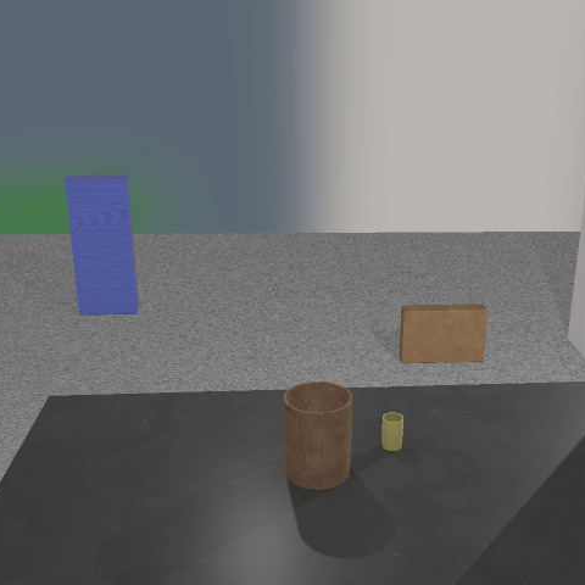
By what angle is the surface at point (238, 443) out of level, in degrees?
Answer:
0
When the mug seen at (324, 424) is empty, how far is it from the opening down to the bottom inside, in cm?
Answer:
11.3
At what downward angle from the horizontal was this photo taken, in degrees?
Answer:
20
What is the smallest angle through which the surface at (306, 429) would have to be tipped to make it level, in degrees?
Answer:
90
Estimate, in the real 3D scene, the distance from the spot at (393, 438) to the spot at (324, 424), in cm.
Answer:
16.0
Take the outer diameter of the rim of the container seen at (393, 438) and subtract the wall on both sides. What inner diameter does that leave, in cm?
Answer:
2.8
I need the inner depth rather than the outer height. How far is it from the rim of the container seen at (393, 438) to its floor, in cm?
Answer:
4.4
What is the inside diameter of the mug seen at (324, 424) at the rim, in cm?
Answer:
8.6
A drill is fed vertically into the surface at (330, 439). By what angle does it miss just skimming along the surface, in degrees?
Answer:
1
